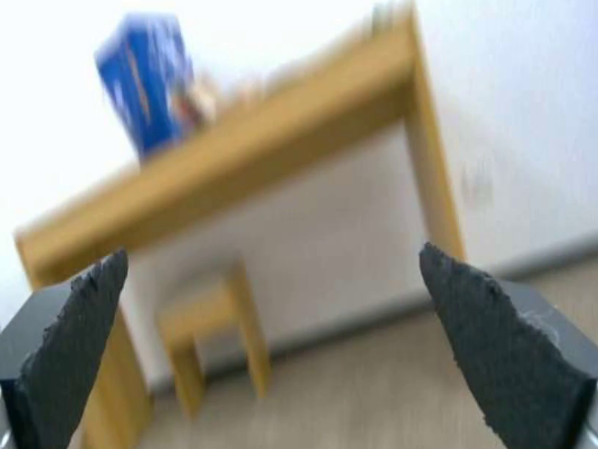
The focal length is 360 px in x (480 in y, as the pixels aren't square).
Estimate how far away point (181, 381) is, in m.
1.535
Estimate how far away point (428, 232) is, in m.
1.278
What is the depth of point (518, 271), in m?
1.306
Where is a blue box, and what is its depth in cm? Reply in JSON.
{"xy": [147, 79], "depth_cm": 114.2}
